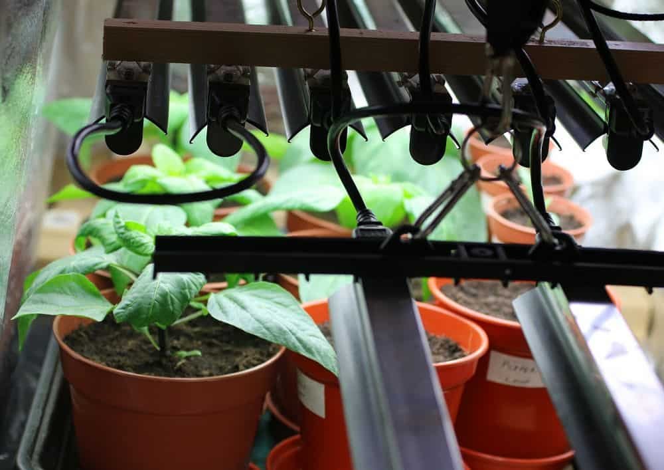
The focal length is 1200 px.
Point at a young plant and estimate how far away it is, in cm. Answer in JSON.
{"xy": [163, 289], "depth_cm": 75.7}
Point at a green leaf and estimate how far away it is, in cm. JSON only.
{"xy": [273, 319], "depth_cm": 76.5}
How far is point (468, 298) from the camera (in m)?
1.057
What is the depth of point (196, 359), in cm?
86.4
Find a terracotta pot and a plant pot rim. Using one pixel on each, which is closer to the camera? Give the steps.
Terracotta pot: at (504, 394), depth ~ 96.4 cm
Plant pot rim: at (154, 377), depth ~ 80.4 cm
Depths: 80.4 < 96.4
Closer: plant pot rim
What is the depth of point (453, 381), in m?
0.858
